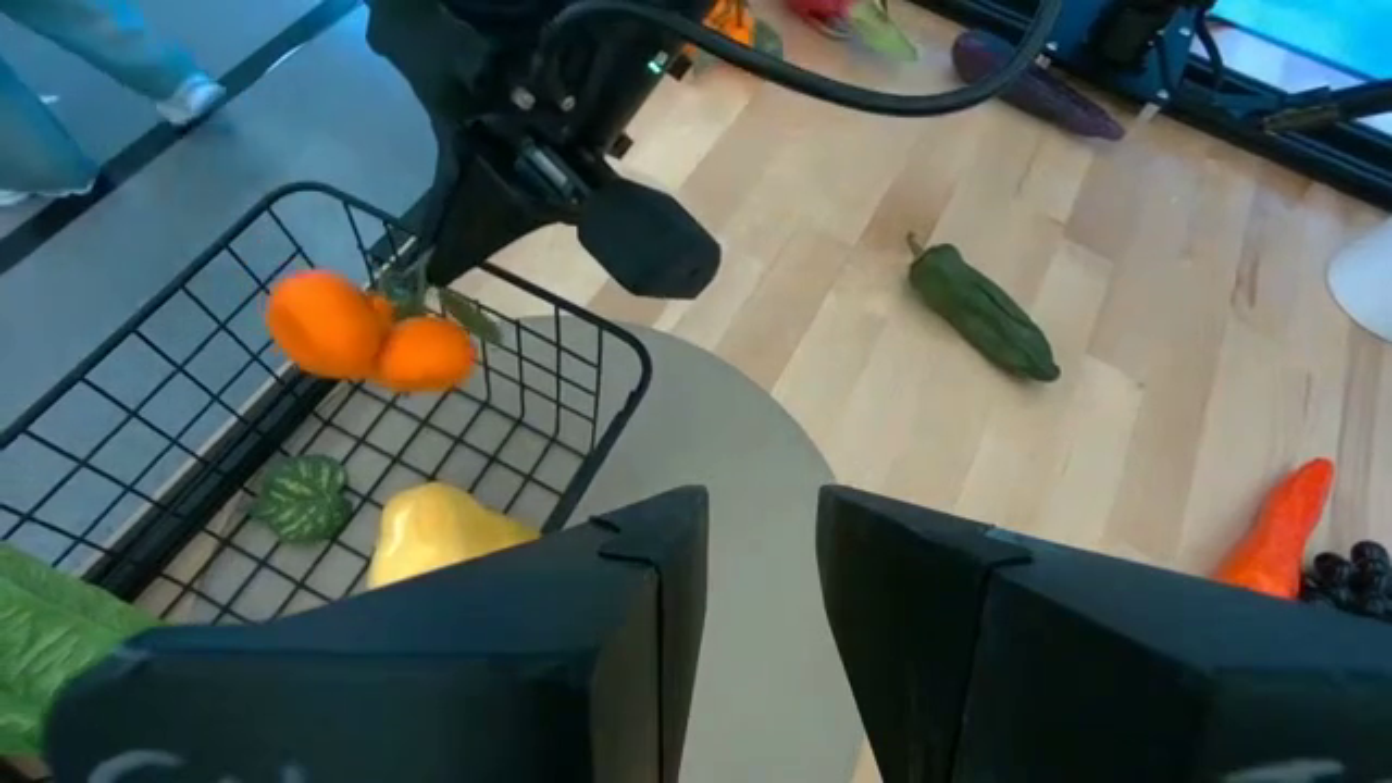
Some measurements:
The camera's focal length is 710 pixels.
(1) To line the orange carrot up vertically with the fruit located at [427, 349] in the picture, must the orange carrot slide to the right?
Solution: No.
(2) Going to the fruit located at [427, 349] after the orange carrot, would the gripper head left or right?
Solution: Left.
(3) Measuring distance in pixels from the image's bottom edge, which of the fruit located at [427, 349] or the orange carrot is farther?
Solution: The fruit.
